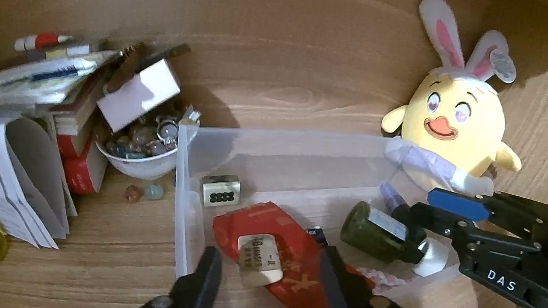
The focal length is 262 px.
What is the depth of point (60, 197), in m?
0.173
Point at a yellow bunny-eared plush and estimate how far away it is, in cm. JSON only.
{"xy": [457, 134], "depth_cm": 25.2}
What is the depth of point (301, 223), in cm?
25.4
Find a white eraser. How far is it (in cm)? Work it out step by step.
Pixel: (259, 258)
Edges: (238, 264), (279, 255)
Size in pixels = √((279 - 238)² + (264 - 255)²) = 42 px
Physical size ≈ 2.4 cm
Distance from the camera = focal length × physical size / size in pixels = 262 × 2.4 / 42 = 15.0 cm
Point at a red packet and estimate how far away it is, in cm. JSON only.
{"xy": [292, 257], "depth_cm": 16.8}
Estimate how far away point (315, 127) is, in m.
0.360
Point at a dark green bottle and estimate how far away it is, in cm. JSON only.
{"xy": [373, 231], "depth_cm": 20.7}
